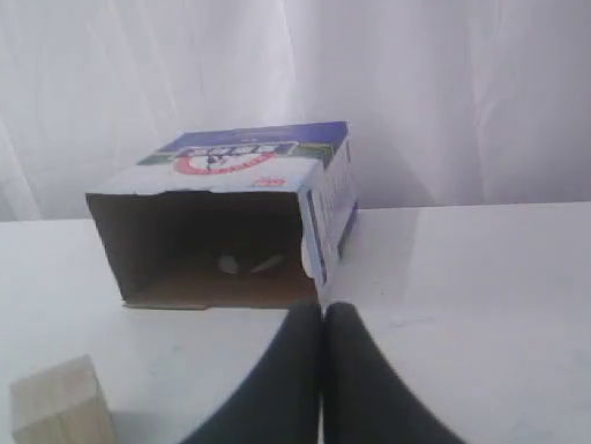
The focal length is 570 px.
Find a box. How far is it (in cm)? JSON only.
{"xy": [230, 217], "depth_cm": 79.6}
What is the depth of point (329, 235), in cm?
62.7
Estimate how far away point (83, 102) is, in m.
0.93
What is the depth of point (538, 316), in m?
0.53
